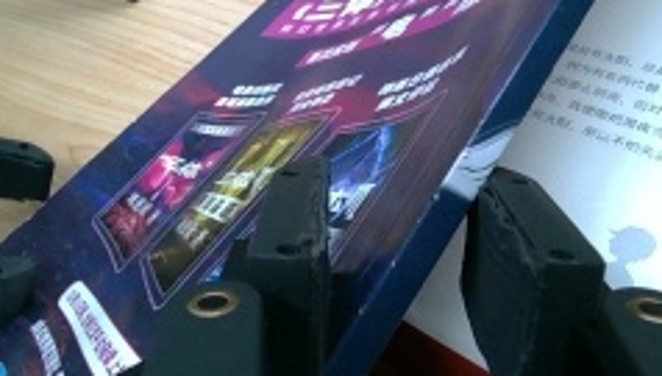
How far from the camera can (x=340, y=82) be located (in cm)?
18.4

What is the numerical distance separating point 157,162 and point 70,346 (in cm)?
7.0

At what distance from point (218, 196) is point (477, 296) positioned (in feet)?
0.341

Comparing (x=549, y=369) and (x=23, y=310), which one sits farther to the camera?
(x=23, y=310)

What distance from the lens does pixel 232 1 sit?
11.42 inches

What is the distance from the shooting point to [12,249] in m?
0.223

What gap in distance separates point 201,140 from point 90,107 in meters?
0.090

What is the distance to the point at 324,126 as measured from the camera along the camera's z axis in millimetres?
172

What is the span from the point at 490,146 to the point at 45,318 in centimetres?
15.2

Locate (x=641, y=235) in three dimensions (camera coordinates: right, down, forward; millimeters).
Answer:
(66, 10, 127)

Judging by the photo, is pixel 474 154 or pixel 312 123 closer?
pixel 474 154

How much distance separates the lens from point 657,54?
153 millimetres

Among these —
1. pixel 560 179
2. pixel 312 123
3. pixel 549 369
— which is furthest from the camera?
pixel 312 123

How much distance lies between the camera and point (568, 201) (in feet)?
0.447

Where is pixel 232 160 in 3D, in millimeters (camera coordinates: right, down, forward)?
(-31, -9, 191)

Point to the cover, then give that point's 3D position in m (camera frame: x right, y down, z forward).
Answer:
(346, 37), at (0.005, -0.050, 0.203)

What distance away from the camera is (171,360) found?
6.2 centimetres

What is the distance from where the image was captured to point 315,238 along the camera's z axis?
80 mm
